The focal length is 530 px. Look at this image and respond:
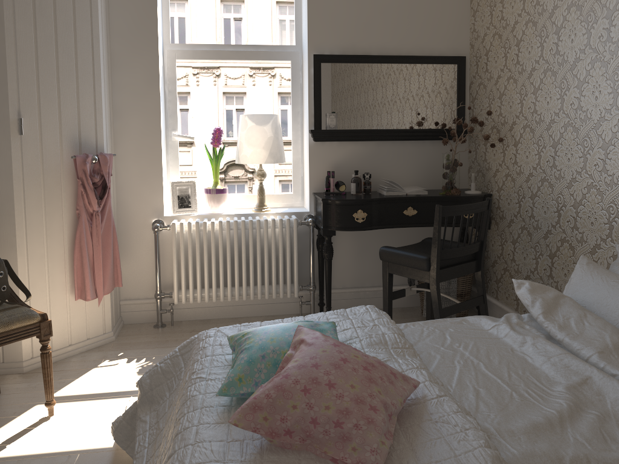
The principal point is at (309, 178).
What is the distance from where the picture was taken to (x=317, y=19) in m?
3.49

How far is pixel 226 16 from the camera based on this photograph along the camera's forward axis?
3.68m

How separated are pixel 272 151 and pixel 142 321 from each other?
1.39 metres

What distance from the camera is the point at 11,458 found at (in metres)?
2.01

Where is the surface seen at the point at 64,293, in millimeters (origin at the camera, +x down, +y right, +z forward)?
(631, -1341, 2925)

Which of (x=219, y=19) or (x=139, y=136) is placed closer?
(x=139, y=136)

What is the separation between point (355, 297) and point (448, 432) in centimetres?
248

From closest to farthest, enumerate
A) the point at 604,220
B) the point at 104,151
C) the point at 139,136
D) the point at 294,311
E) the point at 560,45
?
the point at 604,220 → the point at 560,45 → the point at 104,151 → the point at 139,136 → the point at 294,311

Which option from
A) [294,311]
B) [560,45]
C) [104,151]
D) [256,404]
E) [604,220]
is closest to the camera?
[256,404]

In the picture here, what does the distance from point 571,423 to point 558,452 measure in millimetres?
163

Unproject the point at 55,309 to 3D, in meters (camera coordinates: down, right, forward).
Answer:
(0.71, -1.37, 2.89)

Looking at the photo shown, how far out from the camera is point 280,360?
4.72ft

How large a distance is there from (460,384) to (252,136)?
2235 millimetres

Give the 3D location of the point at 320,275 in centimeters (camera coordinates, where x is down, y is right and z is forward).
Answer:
(65, 7, 357)

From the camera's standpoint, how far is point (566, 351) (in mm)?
1642

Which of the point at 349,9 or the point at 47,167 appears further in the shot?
the point at 349,9

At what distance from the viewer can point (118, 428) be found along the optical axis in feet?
6.25

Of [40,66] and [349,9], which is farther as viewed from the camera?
[349,9]

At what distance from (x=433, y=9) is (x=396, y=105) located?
2.27ft

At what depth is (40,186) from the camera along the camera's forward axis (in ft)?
9.17

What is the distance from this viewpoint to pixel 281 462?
1.14m

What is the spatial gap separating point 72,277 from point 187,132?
1.22 meters

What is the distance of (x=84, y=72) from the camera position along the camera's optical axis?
9.73 ft
